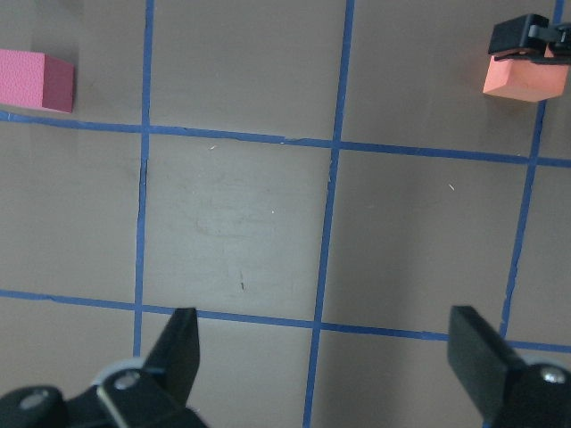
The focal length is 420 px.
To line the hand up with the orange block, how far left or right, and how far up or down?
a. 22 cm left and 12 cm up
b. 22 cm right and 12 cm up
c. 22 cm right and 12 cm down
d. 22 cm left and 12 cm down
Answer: b
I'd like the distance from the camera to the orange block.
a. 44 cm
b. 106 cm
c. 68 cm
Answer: a
